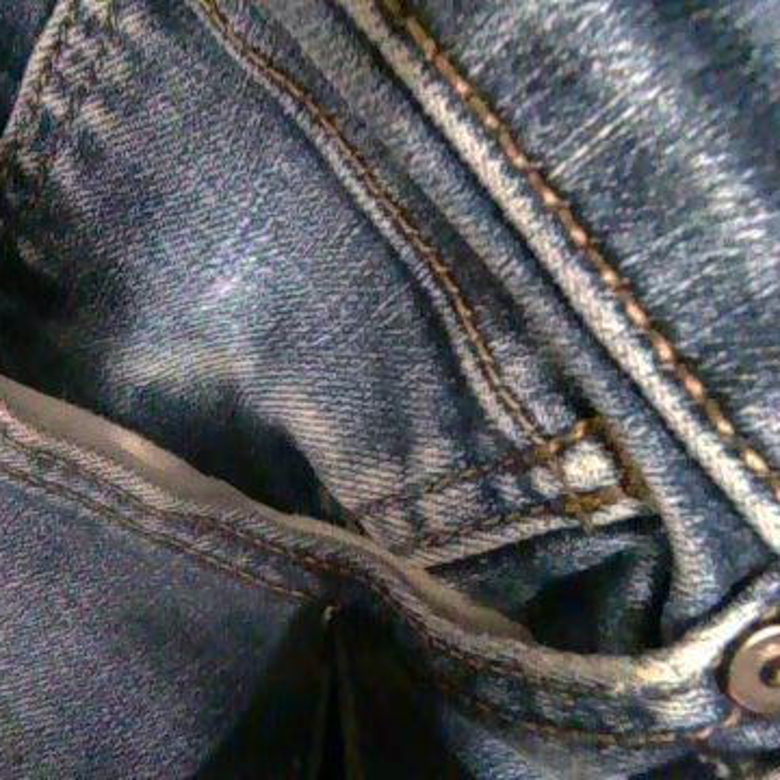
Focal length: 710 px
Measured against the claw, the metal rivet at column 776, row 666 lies right.
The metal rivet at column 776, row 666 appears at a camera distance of 0.073 m.
